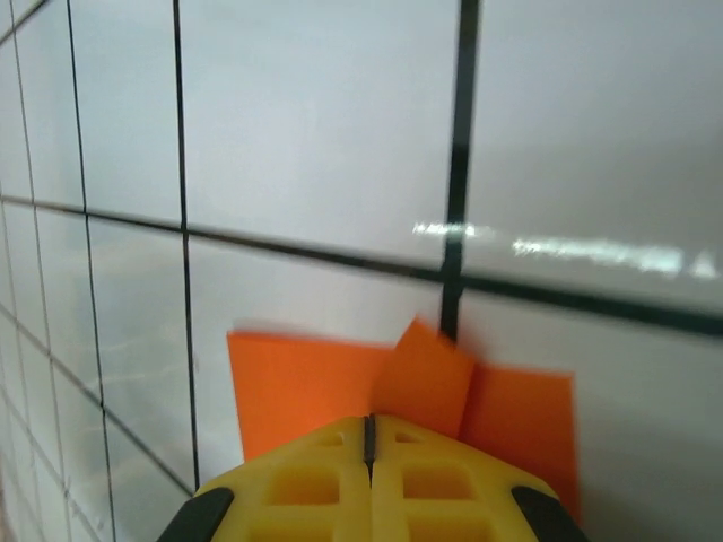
Of the pair the surface at (557, 475) and the paper near (294, 384), the one farther out is the paper near (294, 384).
Of the pair the surface at (166, 46) and the surface at (522, 101), the one farther out is the surface at (166, 46).
Of the pair the surface at (64, 384) and the surface at (199, 63), the one farther out is the surface at (64, 384).
Of the pair the surface at (468, 355) and the surface at (236, 335), the one farther out is the surface at (236, 335).
